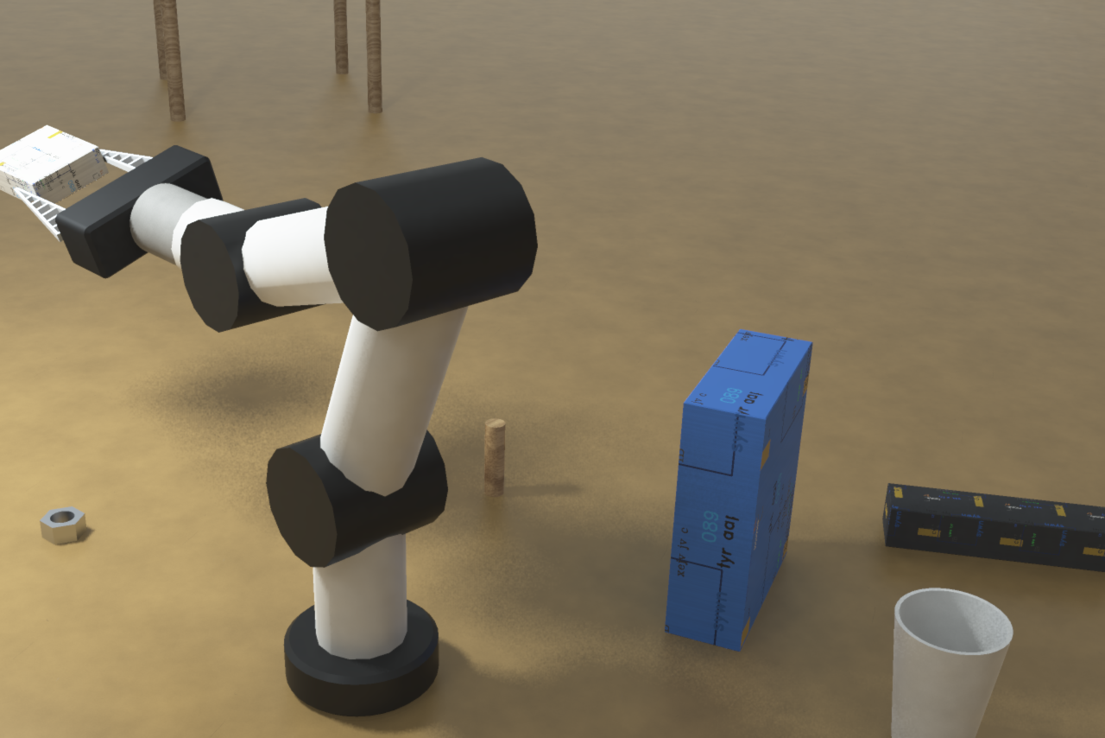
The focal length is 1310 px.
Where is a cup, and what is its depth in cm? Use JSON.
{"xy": [943, 676], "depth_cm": 86.9}
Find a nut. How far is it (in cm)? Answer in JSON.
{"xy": [63, 525], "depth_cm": 112.5}
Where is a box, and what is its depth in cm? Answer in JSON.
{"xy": [50, 165], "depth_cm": 115.1}
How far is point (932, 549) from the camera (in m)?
1.164
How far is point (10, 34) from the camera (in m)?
3.229
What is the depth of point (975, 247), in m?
1.958
